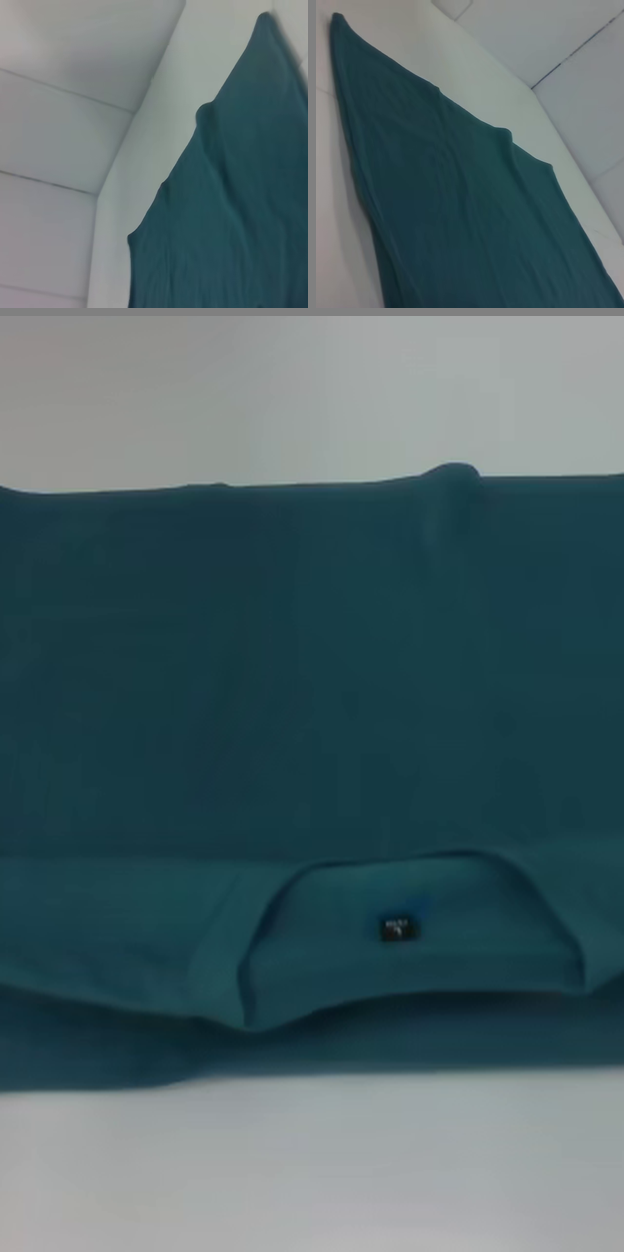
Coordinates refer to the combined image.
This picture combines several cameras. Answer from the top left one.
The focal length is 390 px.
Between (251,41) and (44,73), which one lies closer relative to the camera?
(251,41)

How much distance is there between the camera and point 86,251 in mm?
1243

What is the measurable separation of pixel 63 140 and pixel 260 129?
2.932 feet

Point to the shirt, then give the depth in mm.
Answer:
(256, 212), 419 mm

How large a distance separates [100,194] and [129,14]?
65.8 centimetres

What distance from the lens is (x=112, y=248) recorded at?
101.9cm

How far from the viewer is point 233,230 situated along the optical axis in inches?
17.95

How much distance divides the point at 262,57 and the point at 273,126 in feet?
0.39

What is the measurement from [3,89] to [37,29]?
0.22 metres

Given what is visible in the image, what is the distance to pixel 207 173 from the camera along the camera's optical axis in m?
0.57

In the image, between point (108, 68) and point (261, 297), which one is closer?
point (261, 297)

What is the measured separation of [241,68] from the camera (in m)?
0.55

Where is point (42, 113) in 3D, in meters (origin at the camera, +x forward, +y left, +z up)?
(1.180, 0.336, 0.123)

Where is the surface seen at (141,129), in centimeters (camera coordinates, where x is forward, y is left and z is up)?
(106.6, 3.4, 6.8)

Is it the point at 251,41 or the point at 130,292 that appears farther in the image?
the point at 130,292

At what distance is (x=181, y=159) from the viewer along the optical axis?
2.269 feet

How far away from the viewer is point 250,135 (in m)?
0.48

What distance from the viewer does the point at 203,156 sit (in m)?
0.59
